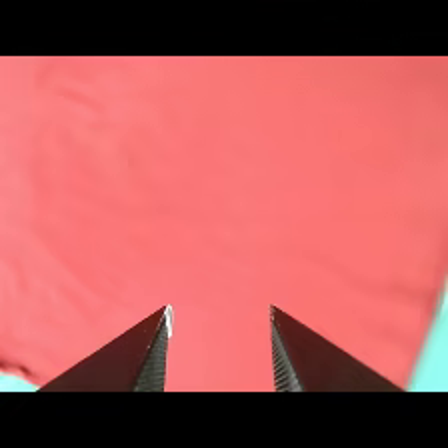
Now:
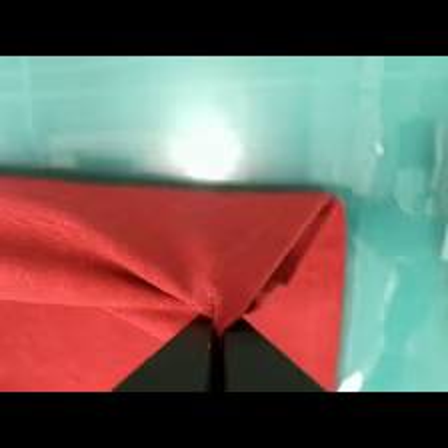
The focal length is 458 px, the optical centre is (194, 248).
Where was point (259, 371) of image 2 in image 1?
on the gripper
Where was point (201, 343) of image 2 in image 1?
on the gripper
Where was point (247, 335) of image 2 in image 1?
on the gripper
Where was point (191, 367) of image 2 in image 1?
on the gripper
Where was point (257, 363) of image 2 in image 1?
on the gripper
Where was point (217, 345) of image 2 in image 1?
on the gripper
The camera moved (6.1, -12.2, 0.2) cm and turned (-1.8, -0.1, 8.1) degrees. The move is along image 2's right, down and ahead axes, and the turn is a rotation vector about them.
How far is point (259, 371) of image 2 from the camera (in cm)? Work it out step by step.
Match in image 1: it moves with the camera, so can't triangulate
Depth by eye ≈ 11.6 cm
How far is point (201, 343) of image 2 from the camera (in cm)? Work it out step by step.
Match in image 1: it moves with the camera, so can't triangulate
Depth by eye ≈ 13.1 cm
